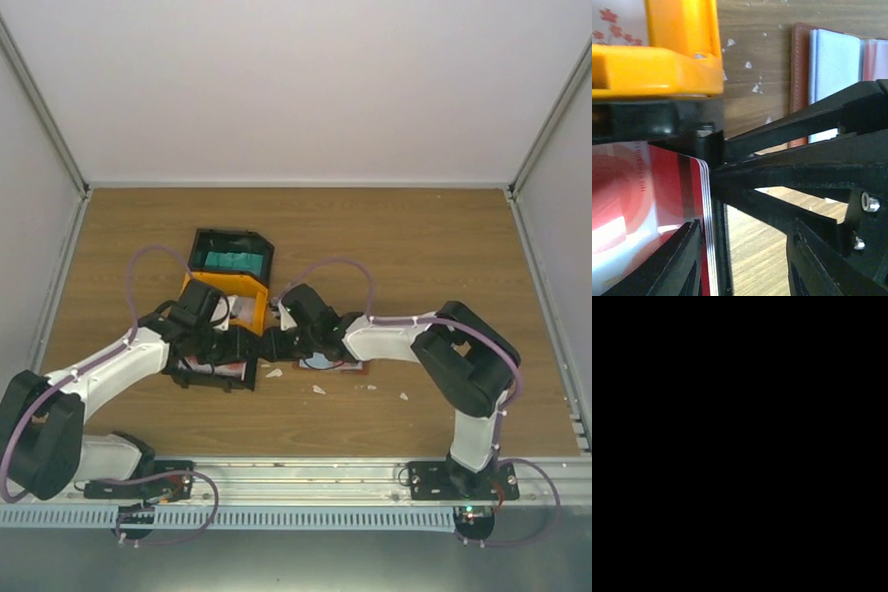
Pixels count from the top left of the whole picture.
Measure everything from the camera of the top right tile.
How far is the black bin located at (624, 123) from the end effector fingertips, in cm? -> 6 cm
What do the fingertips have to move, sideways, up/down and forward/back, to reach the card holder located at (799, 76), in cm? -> 4 cm to the right, then 4 cm up, then 11 cm forward
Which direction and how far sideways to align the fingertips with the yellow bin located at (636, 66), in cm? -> 2 cm to the left
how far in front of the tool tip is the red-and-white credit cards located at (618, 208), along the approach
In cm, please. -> 2 cm
